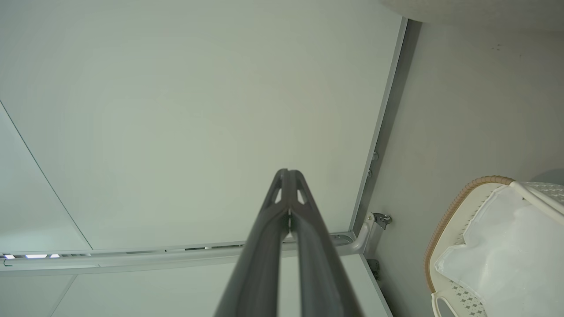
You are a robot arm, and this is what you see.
(1) Tell me the distance from the camera to the surface at (x=151, y=24).
A: 55 centimetres
B: 20 centimetres
C: 33 centimetres
Solution: A
(2) depth of the surface at (x=277, y=141)
A: 39 centimetres
B: 148 centimetres
C: 76 centimetres
D: 20 centimetres
Solution: C
(3) Which one is more distant from the lens: the surface at (x=162, y=304) or the surface at (x=61, y=82)?
A: the surface at (x=162, y=304)
B: the surface at (x=61, y=82)
Solution: A
(4) Does the camera see the surface at (x=397, y=108) at a greater distance than the surface at (x=429, y=208)?
A: Yes
B: No
Solution: A
(5) Tell me the distance from the camera to the surface at (x=374, y=109).
A: 291 centimetres
B: 37 centimetres
C: 146 centimetres
D: 73 centimetres
Solution: D
